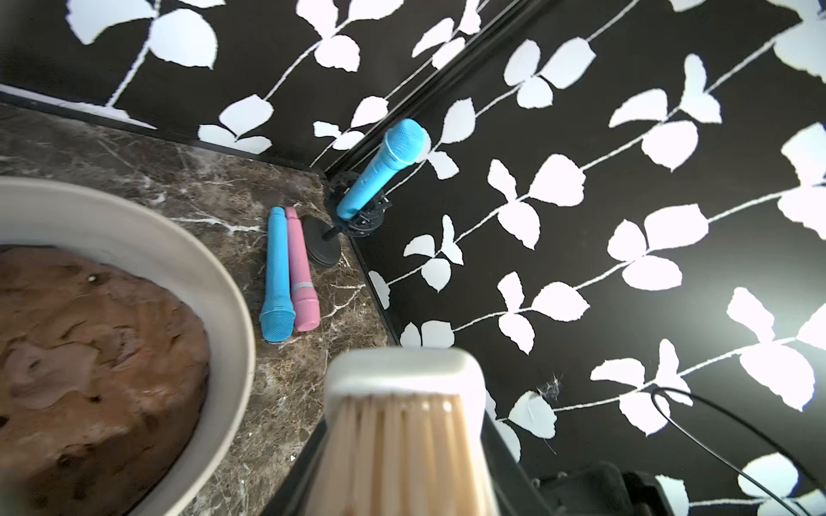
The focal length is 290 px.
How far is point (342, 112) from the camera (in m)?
0.638
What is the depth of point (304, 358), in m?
0.473
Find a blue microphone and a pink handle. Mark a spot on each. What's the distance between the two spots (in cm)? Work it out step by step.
Blue microphone: pixel (405, 138), depth: about 35.7 cm
Pink handle: pixel (302, 293), depth: about 48.2 cm
Offset across the image: about 26.0 cm
Depth offset = 48.2 - 35.7 = 12.5 cm
Straight-line distance = sqrt(offset across the image^2 + depth offset^2) = sqrt(26.0^2 + 12.5^2) = 28.8 cm
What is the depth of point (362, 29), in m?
0.482
